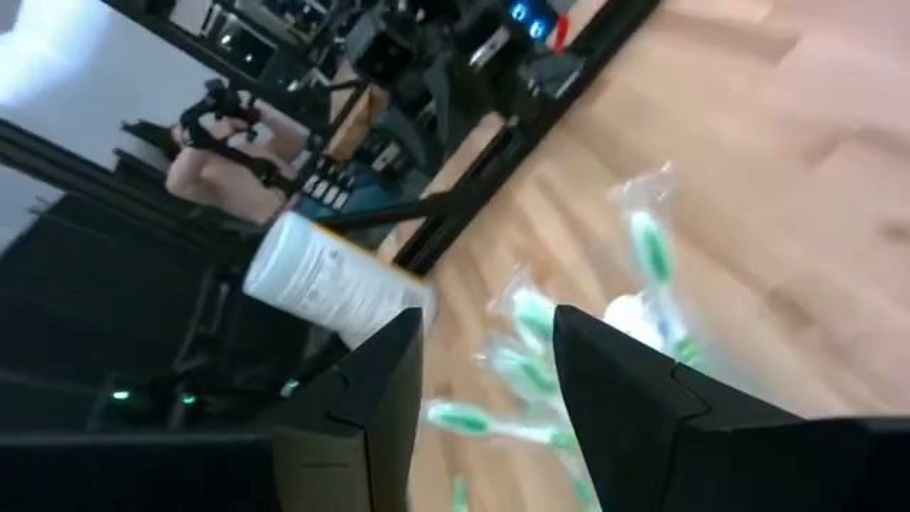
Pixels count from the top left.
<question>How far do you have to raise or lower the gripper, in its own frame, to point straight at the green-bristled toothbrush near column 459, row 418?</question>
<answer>For the arm to point straight at the green-bristled toothbrush near column 459, row 418, its up/down shift in gripper coordinates is 10.6 centimeters down.</answer>
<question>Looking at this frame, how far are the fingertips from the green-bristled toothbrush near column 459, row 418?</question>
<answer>The green-bristled toothbrush near column 459, row 418 lies roughly 14.2 centimeters from the fingertips.</answer>
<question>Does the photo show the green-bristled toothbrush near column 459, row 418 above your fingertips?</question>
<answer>No.</answer>
